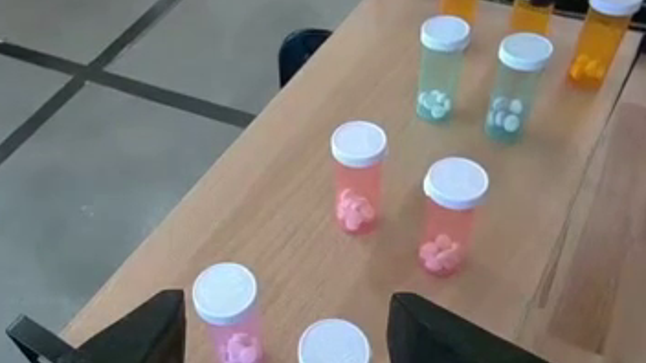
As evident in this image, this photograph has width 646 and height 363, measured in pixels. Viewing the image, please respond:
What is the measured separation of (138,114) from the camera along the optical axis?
77.76 inches

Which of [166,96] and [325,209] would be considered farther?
[166,96]

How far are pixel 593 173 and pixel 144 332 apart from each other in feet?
1.805

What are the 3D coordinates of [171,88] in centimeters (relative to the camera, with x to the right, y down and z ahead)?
(-53.6, -32.6, 206.6)

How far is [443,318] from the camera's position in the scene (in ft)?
0.312

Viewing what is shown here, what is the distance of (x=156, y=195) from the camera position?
5.610ft

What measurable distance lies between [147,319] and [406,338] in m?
0.042

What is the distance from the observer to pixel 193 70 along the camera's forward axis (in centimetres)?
213.1

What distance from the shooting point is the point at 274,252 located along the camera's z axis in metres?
0.323

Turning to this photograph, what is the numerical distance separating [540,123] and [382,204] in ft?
0.398

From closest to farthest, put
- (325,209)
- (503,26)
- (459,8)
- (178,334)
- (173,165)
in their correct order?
(178,334)
(325,209)
(459,8)
(503,26)
(173,165)

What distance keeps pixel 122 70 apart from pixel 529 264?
6.821 feet

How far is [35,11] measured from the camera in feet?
8.071

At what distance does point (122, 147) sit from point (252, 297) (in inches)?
68.82

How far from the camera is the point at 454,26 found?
0.358 metres

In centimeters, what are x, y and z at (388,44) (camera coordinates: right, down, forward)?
(4.6, -10.0, 45.4)

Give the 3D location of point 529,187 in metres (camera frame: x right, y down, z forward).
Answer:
(0.117, 0.004, 0.359)

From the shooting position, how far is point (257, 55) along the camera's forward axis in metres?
2.176

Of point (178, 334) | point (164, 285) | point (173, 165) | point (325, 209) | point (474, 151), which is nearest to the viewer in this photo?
point (178, 334)

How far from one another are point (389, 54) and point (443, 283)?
197mm

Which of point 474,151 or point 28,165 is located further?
point 28,165

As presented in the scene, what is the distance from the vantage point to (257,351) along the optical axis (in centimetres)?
27.0

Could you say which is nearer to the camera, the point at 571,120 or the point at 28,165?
the point at 571,120
